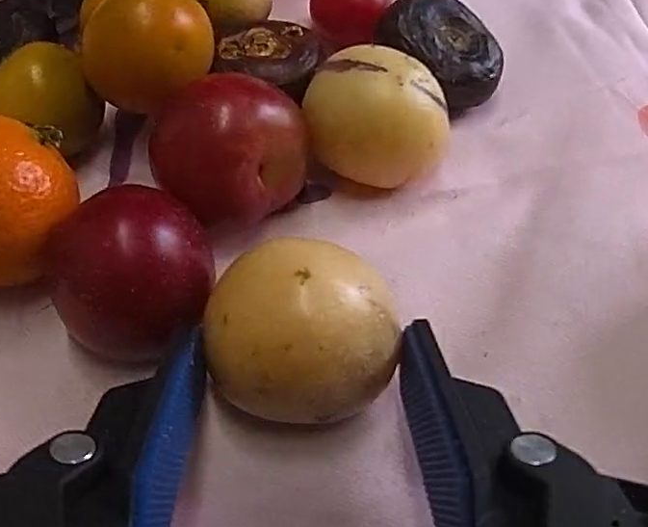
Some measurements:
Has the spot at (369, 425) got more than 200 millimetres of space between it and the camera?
no
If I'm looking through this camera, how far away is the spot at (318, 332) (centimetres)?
10.6 centimetres
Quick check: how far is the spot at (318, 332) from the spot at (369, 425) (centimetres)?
3.5 centimetres
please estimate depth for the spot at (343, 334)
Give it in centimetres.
10.7 centimetres
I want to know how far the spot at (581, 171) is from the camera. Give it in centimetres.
16.9 centimetres
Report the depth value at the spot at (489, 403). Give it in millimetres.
94 millimetres
